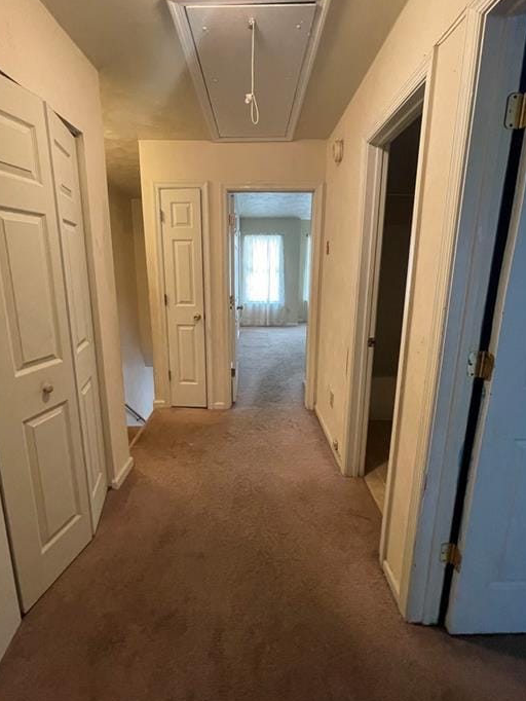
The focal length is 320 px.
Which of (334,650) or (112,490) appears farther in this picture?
(112,490)

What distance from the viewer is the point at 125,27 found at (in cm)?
131

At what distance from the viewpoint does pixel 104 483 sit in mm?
1919

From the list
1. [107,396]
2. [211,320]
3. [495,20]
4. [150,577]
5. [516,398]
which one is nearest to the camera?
[495,20]

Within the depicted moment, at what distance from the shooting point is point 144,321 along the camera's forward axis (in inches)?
202

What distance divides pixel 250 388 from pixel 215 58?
2.83 metres

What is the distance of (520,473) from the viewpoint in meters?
1.14

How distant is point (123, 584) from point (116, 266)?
12.2 ft

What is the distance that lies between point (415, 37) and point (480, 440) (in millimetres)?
1462

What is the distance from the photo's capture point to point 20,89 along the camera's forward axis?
1.09 meters

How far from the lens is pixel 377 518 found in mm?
1856

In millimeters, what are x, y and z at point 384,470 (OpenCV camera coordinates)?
(824, 808, 2280)

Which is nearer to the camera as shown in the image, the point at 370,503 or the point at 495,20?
the point at 495,20

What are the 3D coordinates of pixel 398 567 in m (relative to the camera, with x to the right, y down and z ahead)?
(0.56, 0.90, 1.42)

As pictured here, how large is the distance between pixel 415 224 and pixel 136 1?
140 centimetres

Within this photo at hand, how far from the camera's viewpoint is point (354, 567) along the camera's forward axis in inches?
62.0

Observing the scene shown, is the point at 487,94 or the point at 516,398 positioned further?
the point at 516,398

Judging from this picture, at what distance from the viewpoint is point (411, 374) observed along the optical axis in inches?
50.0

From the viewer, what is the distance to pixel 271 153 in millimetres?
2577

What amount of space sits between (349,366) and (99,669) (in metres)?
1.73

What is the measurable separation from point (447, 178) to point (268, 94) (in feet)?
4.49

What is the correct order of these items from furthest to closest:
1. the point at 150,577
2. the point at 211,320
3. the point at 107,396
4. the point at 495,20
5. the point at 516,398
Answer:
1. the point at 211,320
2. the point at 107,396
3. the point at 150,577
4. the point at 516,398
5. the point at 495,20

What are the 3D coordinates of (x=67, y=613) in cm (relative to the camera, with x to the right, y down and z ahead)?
(-79, 105, 132)
